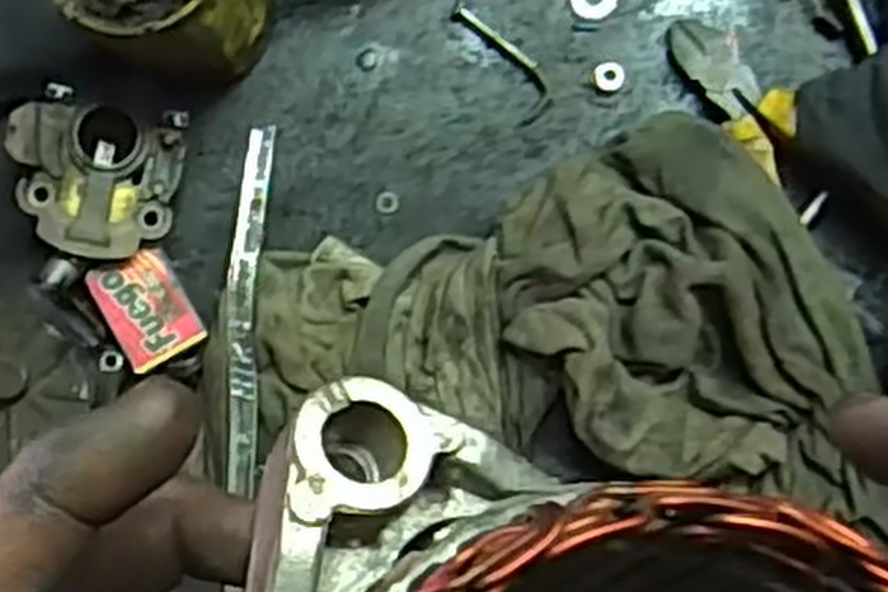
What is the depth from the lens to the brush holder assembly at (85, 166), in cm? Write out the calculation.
Edges: (4, 151), (185, 151)
Real size across the line of sight ≈ 8.1 cm
Apparent size = 185 − 4 = 181 px
Focal length ≈ 1100 px
Distance = focal length × real size ÷ apparent size = 1100 × 8.1 ÷ 181 = 49.2 cm
